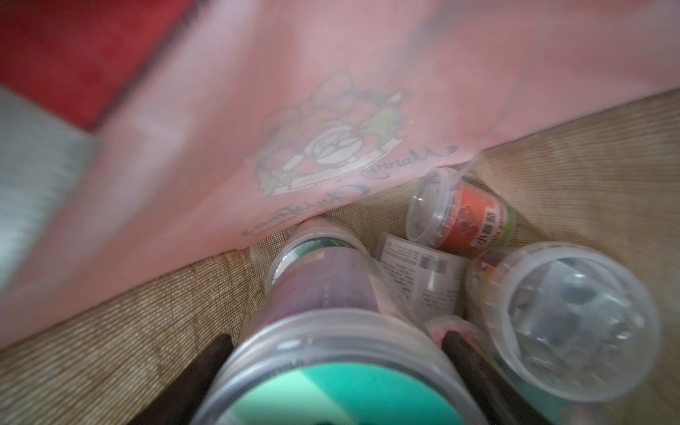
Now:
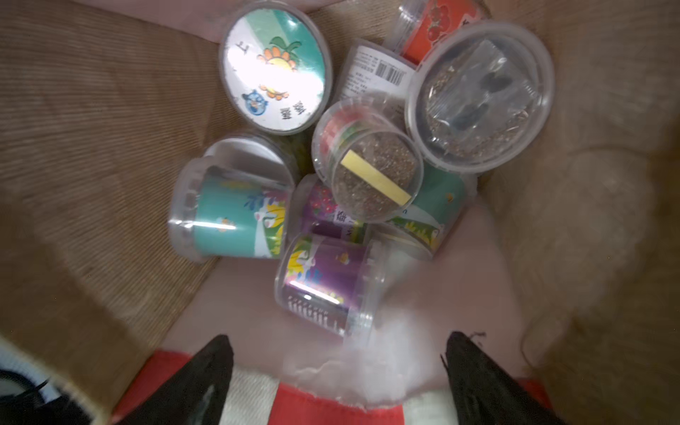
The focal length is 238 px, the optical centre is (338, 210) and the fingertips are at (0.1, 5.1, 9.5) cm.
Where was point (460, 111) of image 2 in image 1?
[551, 324]
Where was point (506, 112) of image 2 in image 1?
[604, 322]
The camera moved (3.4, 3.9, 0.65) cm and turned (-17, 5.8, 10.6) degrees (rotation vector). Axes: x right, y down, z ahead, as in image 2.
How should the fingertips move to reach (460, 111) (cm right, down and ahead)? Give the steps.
In image 1: (551, 324)
Lens distortion: small, but non-square pixels can throw off triangulation
Estimated depth: about 13.4 cm
Right of the camera: about 6.9 cm
Down from the camera: about -5.2 cm
From the fingertips = (right, down, depth) - fingertips = (6.9, -5.2, 13.4) - (0.1, 5.1, 9.5) = (6.8, -10.3, 3.9) cm
Is that point where the fingertips would close? no
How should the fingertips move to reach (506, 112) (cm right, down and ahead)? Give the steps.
In image 1: (604, 322)
Lens distortion: small, but non-square pixels can throw off triangulation
Estimated depth: about 13.0 cm
Right of the camera: about 9.2 cm
Down from the camera: about -5.0 cm
From the fingertips = (right, down, depth) - fingertips = (9.2, -5.0, 13.0) - (0.1, 5.1, 9.5) = (9.1, -10.1, 3.5) cm
Is that point where the fingertips would close? no
